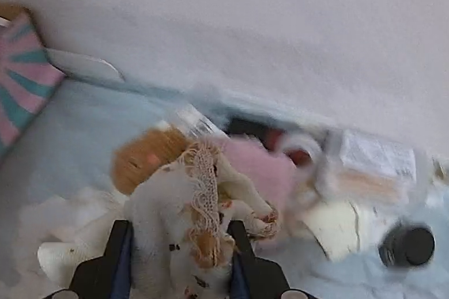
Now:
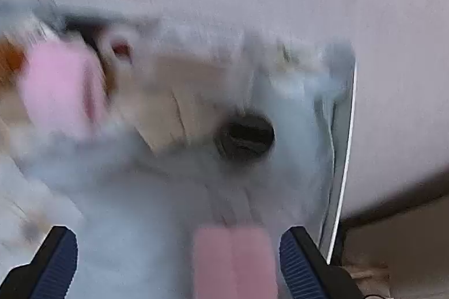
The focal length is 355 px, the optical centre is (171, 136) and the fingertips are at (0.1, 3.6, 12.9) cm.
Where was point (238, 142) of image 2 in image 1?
[404, 252]
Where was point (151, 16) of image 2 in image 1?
[329, 129]
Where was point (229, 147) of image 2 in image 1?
[396, 257]
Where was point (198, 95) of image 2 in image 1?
[373, 209]
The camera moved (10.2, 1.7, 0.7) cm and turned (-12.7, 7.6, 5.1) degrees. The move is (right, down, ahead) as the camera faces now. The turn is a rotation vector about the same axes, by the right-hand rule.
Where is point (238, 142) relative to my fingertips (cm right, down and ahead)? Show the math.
In image 1: (404, 252)
Lens distortion: too large to triangulate
Depth by eye ≈ 23.7 cm
Right of the camera = (x - centre x) * depth / focal length = (238 - 171) * 23.7 / 355 = 4.5 cm
Down from the camera = (y - centre y) * depth / focal length = (142 - 136) * 23.7 / 355 = 0.4 cm
From the fingertips = (right, down, depth) - fingertips = (4.5, 0.4, 23.7) - (0.1, 3.6, 12.9) = (4.4, -3.2, 10.8) cm
Would closing now pinch that exact spot? no
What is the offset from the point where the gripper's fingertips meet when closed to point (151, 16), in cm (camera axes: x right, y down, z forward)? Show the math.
In image 1: (329, 129)
Lens distortion: too large to triangulate
Depth by eye ≈ 28.6 cm
Right of the camera ≈ -1.7 cm
Down from the camera ≈ -10.1 cm
From the fingertips = (right, down, depth) - fingertips = (-1.7, -10.1, 28.6) - (0.1, 3.6, 12.9) = (-1.8, -13.7, 15.7) cm
Would closing now pinch that exact spot? no
